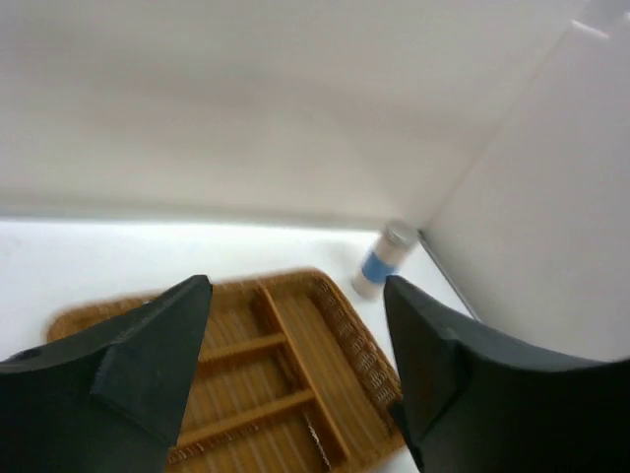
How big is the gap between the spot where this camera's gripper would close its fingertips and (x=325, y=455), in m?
0.397

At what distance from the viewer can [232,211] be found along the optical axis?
2.467 ft

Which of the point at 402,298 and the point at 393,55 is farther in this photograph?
the point at 393,55

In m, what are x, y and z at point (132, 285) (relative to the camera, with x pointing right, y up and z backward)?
(-0.260, -0.064, -0.566)

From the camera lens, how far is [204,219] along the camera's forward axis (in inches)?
28.66

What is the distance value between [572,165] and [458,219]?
10.57 inches

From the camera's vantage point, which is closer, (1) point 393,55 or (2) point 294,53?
(2) point 294,53

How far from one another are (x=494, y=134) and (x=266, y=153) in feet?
1.636

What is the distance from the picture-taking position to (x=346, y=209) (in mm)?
851

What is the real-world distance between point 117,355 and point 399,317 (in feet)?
0.279

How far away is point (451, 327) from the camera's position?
0.300ft

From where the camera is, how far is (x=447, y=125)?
758 mm

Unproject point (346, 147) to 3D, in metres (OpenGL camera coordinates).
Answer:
(0.073, 0.177, -0.720)

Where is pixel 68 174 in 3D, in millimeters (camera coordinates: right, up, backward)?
(-372, 104, -591)

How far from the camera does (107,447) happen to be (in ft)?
0.258

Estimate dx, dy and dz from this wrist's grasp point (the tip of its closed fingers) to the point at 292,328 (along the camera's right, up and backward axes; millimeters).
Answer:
(-19, -119, -450)

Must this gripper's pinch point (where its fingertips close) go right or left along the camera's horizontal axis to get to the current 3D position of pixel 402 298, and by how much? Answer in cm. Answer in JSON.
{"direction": "right", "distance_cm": 3.5}

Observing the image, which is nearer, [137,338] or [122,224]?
[137,338]

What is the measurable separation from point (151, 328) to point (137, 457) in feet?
0.099

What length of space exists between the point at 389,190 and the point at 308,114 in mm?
289

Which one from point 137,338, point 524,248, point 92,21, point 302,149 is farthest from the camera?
point 524,248

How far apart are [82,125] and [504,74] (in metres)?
0.722

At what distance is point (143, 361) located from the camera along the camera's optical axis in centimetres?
9.4

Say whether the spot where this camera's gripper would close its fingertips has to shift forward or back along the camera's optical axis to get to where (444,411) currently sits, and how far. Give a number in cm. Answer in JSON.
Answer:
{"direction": "back", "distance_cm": 6.4}

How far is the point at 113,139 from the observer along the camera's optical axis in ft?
1.875

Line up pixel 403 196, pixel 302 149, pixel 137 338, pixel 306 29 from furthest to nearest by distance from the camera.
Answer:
1. pixel 403 196
2. pixel 302 149
3. pixel 306 29
4. pixel 137 338

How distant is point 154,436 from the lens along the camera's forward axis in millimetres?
100
